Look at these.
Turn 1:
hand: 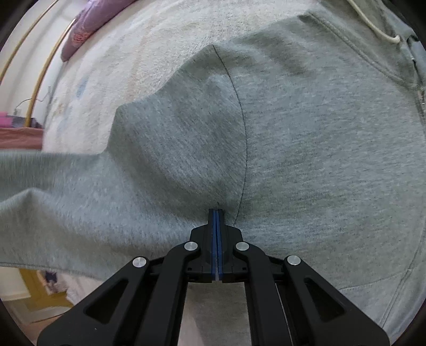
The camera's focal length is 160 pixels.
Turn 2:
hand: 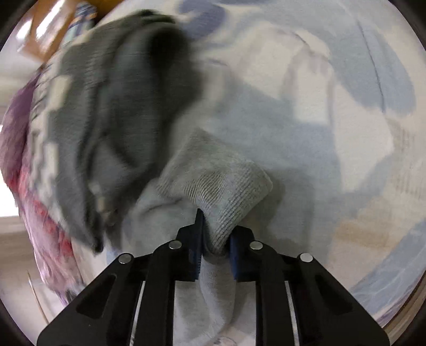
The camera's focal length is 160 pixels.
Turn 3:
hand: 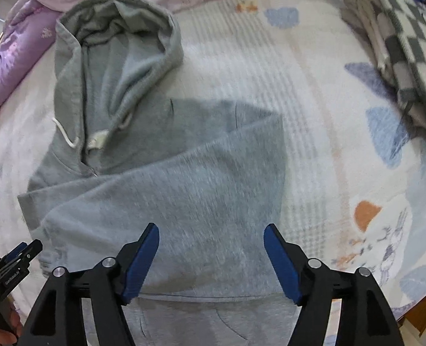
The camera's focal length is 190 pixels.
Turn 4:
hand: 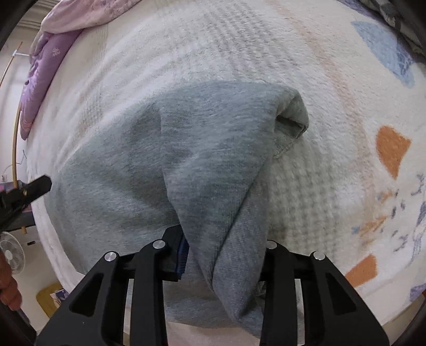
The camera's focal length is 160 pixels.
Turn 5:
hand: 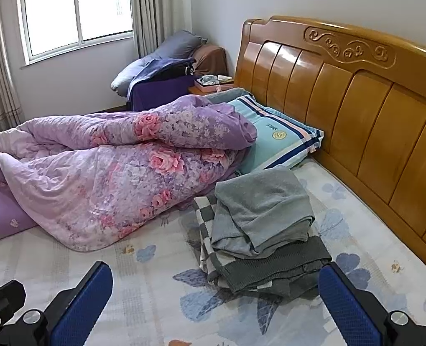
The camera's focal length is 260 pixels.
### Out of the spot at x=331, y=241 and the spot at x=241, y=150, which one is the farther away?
The spot at x=241, y=150.

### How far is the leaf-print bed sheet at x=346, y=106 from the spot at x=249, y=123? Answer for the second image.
Approx. 4.1 inches.

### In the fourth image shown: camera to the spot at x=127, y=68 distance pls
Approx. 6.8 inches.

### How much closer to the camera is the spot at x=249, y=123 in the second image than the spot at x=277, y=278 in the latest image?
17.2 inches.

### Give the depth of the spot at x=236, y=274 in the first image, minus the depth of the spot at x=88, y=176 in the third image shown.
-7.0 inches.

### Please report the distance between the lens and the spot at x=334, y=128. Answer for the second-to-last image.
Approx. 4.2 inches.

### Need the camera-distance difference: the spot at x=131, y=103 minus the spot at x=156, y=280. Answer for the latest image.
Approx. 58.4 inches.

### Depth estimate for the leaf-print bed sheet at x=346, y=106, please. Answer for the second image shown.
Approx. 4.4 inches.

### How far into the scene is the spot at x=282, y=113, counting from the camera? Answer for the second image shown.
Approx. 5.4 inches.

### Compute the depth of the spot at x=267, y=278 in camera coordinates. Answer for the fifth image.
Approx. 23.0 inches.

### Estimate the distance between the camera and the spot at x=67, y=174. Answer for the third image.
Approx. 10.0 inches.

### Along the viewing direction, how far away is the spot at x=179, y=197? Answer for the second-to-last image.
Approx. 3.7 inches.

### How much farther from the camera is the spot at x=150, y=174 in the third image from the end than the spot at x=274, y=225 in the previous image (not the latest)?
4.0 inches.

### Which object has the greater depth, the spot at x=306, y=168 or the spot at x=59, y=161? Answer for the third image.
The spot at x=59, y=161.

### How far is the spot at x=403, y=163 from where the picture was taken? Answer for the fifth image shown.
Approx. 26.1 inches.

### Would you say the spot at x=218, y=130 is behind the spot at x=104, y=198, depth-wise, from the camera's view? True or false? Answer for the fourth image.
False.

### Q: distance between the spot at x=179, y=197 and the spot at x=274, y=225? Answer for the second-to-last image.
Approx. 3.5 inches.

